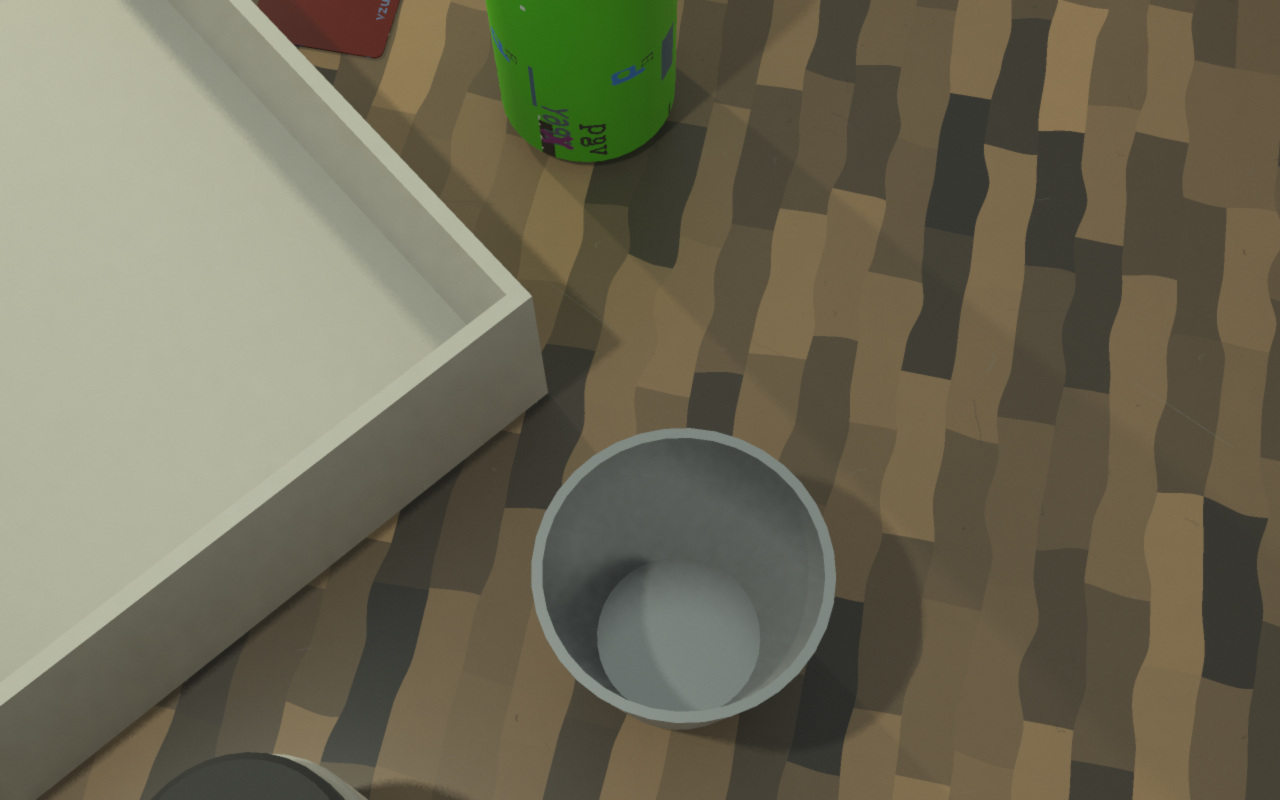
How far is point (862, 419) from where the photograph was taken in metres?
0.513

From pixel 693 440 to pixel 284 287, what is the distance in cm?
18.5

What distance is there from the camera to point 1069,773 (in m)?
0.467

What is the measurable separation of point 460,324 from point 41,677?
18.6cm

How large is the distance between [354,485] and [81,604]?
0.106 metres

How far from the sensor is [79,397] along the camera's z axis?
51.5cm

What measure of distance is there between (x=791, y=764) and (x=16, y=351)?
30.2 cm

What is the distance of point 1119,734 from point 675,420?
0.176 metres

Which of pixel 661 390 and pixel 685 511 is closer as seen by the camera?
pixel 685 511

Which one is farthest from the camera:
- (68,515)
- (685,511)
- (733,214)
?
(733,214)

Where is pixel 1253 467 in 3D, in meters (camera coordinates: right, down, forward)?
(0.208, 0.023, 0.505)

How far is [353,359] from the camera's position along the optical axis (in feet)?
1.705

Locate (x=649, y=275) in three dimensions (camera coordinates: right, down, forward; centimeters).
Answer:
(0.3, -4.5, 53.5)

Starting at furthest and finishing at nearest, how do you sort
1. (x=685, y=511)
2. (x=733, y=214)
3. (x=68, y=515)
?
1. (x=733, y=214)
2. (x=68, y=515)
3. (x=685, y=511)

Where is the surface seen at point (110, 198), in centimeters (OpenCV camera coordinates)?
(-19.4, -7.4, 54.5)

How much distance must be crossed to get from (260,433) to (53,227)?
116mm

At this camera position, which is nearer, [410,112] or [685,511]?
[685,511]

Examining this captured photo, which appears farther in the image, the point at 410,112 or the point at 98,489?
the point at 410,112

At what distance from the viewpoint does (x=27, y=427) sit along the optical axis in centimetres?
51.1

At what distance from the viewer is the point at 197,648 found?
0.467 metres

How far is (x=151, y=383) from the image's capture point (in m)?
0.517

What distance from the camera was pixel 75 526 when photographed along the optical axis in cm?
49.7

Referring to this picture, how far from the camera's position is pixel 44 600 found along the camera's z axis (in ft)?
1.598
